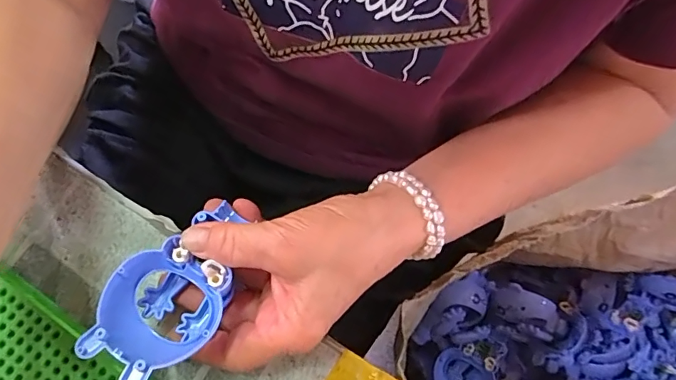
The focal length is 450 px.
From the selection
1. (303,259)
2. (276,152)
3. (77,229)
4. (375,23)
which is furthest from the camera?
(276,152)

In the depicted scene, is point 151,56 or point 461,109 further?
point 151,56

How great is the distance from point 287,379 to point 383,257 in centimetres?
9.4

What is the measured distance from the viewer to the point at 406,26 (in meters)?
0.236

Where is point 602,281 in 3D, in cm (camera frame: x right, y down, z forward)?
(29.2, 10.1, 52.2)

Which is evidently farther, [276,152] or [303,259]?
[276,152]

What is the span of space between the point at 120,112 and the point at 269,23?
0.617ft

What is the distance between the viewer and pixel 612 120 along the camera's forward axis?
0.290 meters

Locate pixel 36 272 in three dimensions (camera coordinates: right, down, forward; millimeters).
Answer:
(-186, 51, 268)

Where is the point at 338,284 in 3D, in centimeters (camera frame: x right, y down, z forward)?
(0.0, 4.7, 22.8)

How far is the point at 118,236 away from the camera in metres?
0.279

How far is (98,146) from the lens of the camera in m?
0.360

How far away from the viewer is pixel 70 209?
0.915 ft

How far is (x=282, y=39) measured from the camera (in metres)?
0.269

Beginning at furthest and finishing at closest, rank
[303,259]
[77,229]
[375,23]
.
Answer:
[77,229]
[375,23]
[303,259]

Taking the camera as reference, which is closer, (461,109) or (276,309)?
(276,309)

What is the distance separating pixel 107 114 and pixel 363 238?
0.877 feet

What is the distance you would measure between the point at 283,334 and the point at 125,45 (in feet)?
1.083

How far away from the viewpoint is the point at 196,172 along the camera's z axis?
1.268ft

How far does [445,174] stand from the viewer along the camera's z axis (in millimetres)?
258

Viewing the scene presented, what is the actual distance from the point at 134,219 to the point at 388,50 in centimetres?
18.6

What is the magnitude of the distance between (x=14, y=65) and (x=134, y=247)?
0.395ft

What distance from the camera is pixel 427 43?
0.778 ft
